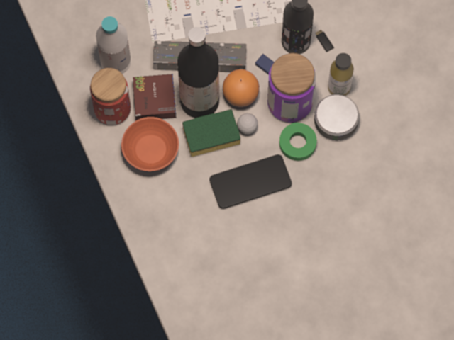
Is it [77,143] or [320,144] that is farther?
[77,143]

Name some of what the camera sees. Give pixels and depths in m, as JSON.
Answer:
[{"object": "ball", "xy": [247, 123], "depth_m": 3.055}, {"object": "bowl", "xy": [150, 144], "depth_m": 3.078}]

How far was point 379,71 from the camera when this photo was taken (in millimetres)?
3134

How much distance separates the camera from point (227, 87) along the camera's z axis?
10.049 feet

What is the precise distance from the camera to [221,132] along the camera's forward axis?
305.7 cm

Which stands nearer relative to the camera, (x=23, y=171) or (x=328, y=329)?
(x=328, y=329)

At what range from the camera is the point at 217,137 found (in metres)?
3.054

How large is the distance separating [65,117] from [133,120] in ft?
3.074

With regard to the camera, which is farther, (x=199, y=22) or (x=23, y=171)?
(x=23, y=171)

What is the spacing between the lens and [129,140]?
306.8 cm

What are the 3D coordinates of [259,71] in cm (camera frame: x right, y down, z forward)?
(6.3, -19.2, 313.4)

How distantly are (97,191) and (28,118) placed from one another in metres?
0.261

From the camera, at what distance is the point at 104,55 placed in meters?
3.053

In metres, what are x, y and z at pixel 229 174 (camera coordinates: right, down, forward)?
(0.005, 0.009, 3.052)

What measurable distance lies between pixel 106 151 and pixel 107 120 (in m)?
0.058

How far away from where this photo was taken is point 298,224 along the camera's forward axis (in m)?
3.026

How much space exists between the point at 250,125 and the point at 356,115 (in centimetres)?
20.2

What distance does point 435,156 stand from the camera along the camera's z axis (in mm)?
3073
